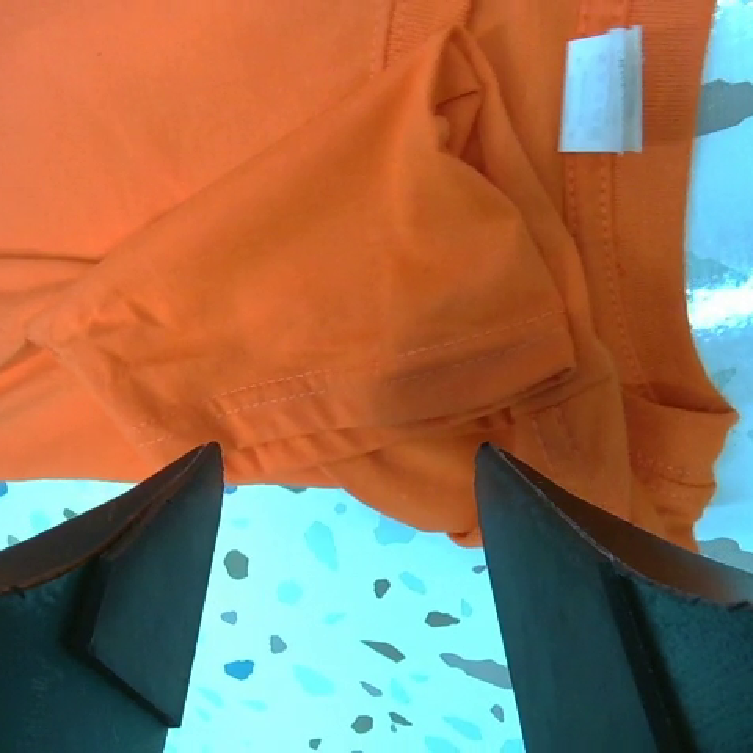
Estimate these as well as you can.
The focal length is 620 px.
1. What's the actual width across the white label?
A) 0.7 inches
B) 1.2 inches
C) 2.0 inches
A
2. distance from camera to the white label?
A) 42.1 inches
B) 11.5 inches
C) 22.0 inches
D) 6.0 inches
D
